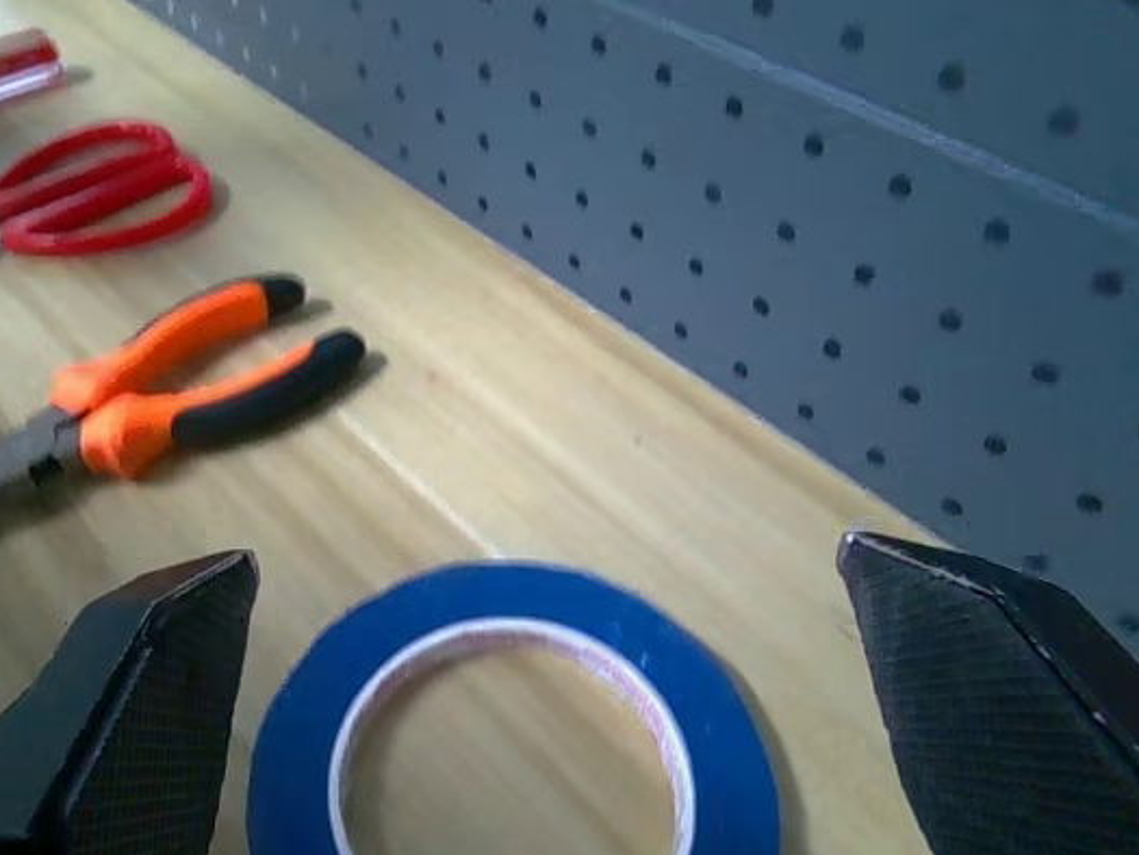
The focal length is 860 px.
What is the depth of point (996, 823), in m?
0.07
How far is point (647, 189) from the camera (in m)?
0.26
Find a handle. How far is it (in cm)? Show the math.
Pixel: (133, 428)
Edges: (84, 454), (363, 347)
Apparent span = sqrt((363 - 84)**2 + (454 - 347)**2) = 299 px
Real span ~ 9.1 cm
Depth = focal length * real span / apparent span = 860 * 9.1 / 299 = 26.2 cm
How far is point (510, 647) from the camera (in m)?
0.22
